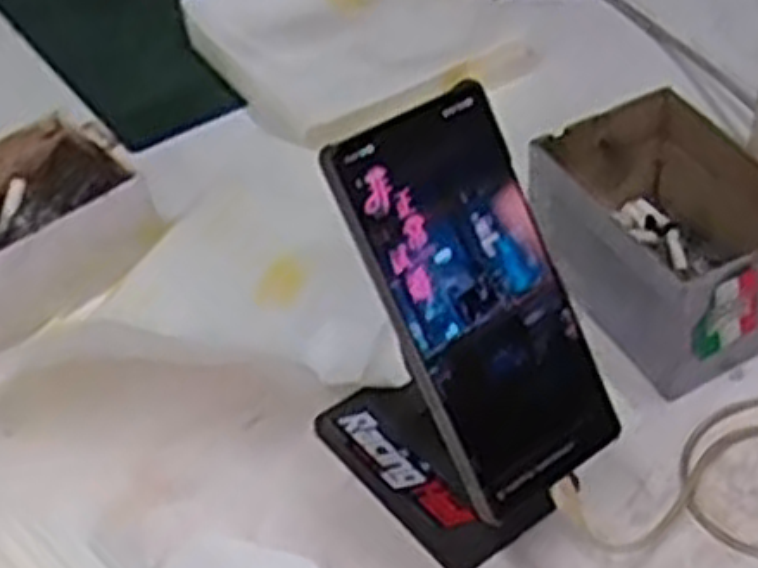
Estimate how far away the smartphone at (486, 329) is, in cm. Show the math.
Opposite edges: (397, 116), (556, 482)
Physical size across the line of sight ≈ 15.9 cm
Apparent size = √((556 - 397)² + (482 - 116)²) = 399 px
Focal length ≈ 1140 px
Depth = focal length · physical size / apparent size = 1140 · 15.9 / 399 = 45.4 cm
